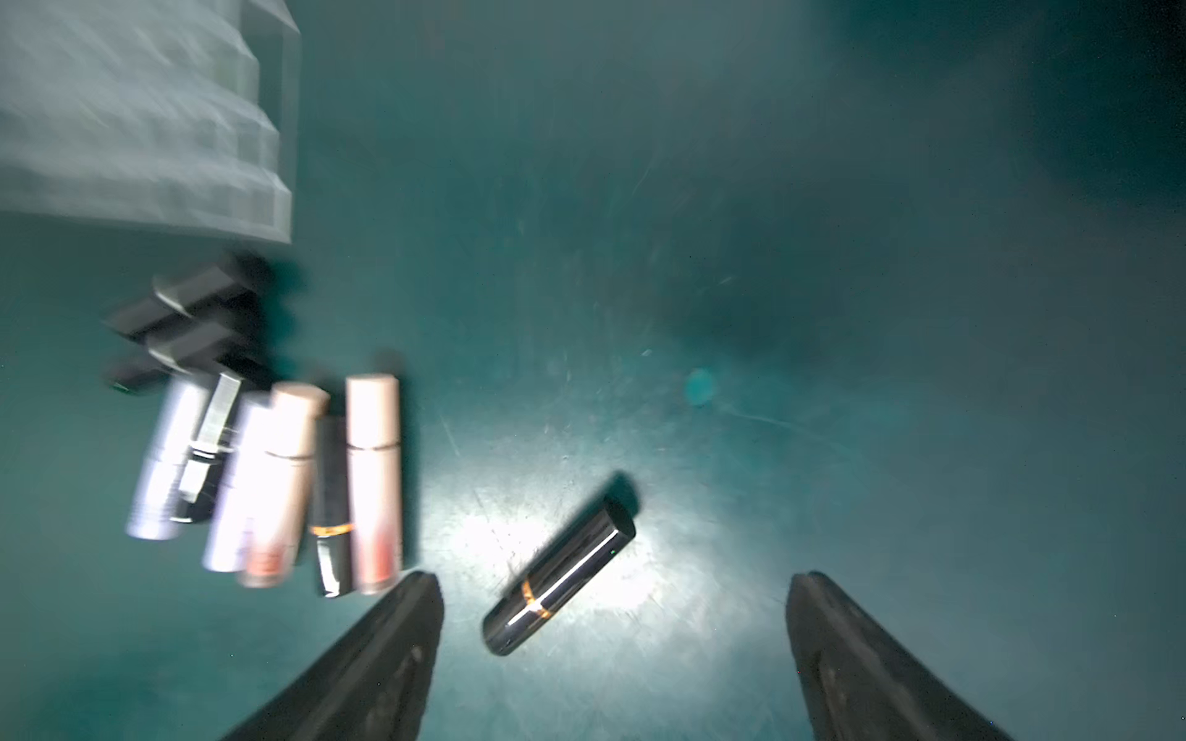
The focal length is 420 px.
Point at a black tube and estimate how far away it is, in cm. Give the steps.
Pixel: (582, 551)
Edges: (486, 643), (625, 509)
Span in pixels = sqrt((625 - 486)^2 + (643 - 509)^2) = 193 px
True span ≈ 8.6 cm
Depth = focal length * true span / span in pixels = 420 * 8.6 / 193 = 18.7 cm
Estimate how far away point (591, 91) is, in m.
0.183
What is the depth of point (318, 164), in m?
0.206
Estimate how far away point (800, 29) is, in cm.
16.8
